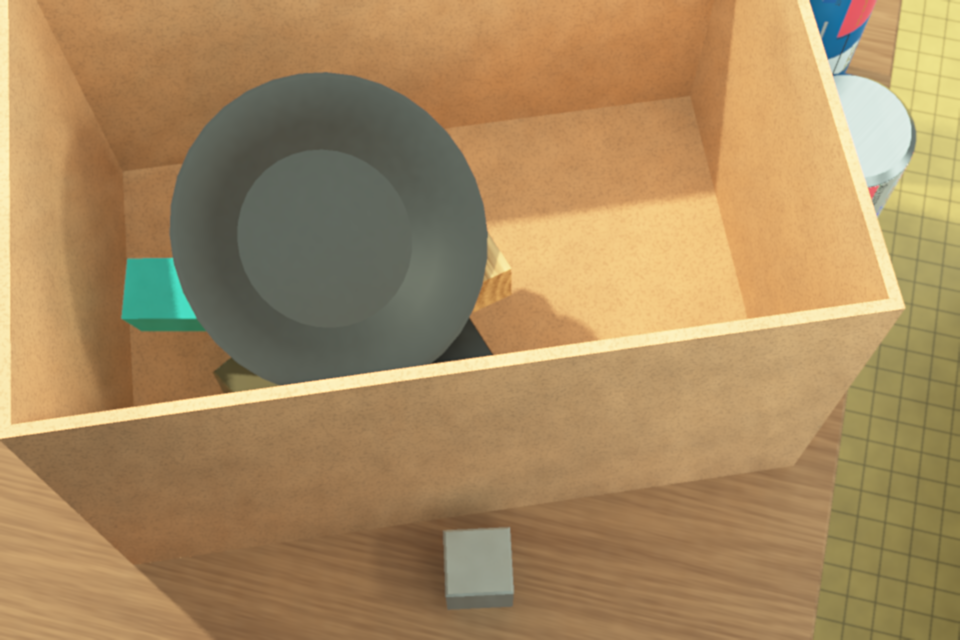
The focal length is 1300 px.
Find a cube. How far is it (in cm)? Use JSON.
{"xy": [478, 568], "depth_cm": 69.1}
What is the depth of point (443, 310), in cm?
65.9
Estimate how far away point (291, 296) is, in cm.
64.3
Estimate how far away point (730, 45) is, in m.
0.74
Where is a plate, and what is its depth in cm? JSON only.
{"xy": [328, 230], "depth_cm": 65.3}
